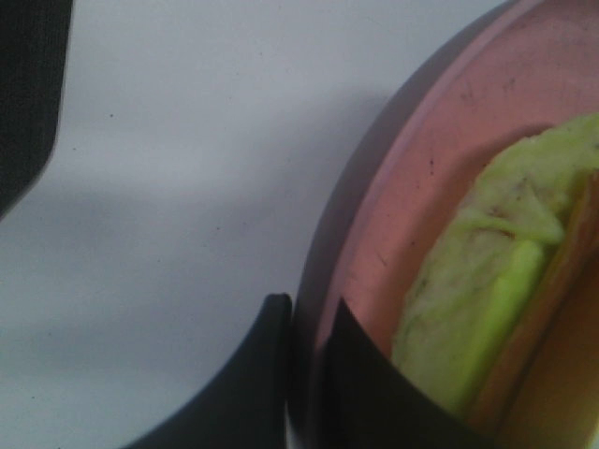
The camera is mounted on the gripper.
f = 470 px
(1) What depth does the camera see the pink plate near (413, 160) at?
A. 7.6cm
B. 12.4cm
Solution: B.
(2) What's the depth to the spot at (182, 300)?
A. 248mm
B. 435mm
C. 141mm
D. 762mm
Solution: A.
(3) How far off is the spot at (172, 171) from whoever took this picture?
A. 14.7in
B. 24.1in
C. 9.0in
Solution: C.
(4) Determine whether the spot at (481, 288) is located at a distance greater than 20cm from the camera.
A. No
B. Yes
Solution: A.
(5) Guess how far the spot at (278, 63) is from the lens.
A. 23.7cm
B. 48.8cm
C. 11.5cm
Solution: A.
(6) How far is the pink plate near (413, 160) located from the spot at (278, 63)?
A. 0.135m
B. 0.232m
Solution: A.
